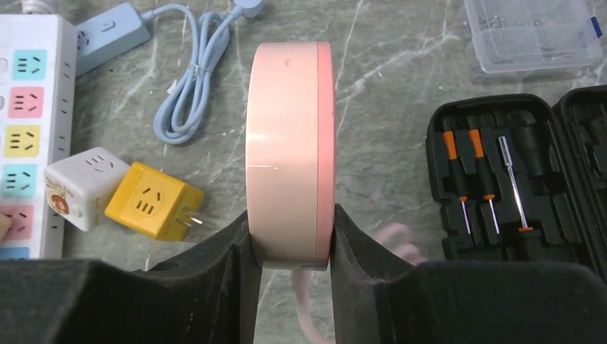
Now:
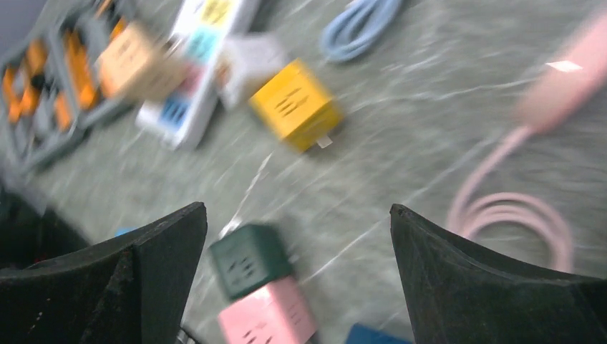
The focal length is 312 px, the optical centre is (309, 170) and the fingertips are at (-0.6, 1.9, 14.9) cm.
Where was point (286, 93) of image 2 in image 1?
[140, 194]
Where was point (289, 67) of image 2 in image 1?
[131, 170]
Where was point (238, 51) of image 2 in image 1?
[67, 175]
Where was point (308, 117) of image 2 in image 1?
[172, 206]
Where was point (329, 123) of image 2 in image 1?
[195, 200]
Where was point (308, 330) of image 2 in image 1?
out of view
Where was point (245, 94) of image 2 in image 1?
[95, 213]
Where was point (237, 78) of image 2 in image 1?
[78, 202]
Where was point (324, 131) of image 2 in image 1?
[194, 209]
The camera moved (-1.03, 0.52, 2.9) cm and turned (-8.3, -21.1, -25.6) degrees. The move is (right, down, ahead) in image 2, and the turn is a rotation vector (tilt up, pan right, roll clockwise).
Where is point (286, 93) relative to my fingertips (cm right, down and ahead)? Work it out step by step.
Same point in image 1: (140, 194)
Lens distortion: small
Without the rotation = (140, 194) rotated by (8.3, 21.1, 25.6) degrees = (279, 105)
Parallax in y = 105 - 93 = 12 px
Pixels from centre = 105 - 170 = -65 px
Depth = (focal length × move down - pixels from centre × move ahead) / parallax = (312 × 0.52 - (-65) × 2.9) / 12 = (162.24 - (-188.5)) / 12 = 350.74 / 12 = 29.2 cm
Right of the camera = (x - centre x) × depth / focal length = (286 - 309) × 29.2 / 312 = -2.2 cm
Down from the camera = (y - centre y) × depth / focal length = (93 - 170) × 29.2 / 312 = -7.2 cm
Offset = (right, down, depth) - fingertips = (-2.2, -7.2, 29.2) - (-0.6, 1.9, 14.9) = (-1.6, -9.1, 14.3) cm
Between the fingers? no
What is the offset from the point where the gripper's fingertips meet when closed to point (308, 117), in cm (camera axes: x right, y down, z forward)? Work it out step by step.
Same point in image 1: (172, 206)
Lens distortion: small
Without the rotation = (172, 206) rotated by (8.3, 21.1, 25.6) degrees = (299, 127)
Parallax in y = 127 - 117 = 10 px
Pixels from centre = 127 - 170 = -43 px
Depth = (focal length × move down - pixels from centre × move ahead) / parallax = (312 × 0.52 - (-43) × 2.9) / 10 = (162.24 - (-124.7)) / 10 = 286.94 / 10 = 28.7 cm
Right of the camera = (x - centre x) × depth / focal length = (308 - 309) × 28.7 / 312 = -0.1 cm
Down from the camera = (y - centre y) × depth / focal length = (117 - 170) × 28.7 / 312 = -4.9 cm
Offset = (right, down, depth) - fingertips = (-0.1, -4.9, 28.7) - (-0.6, 1.9, 14.9) = (0.5, -6.8, 13.8) cm
Between the fingers? no
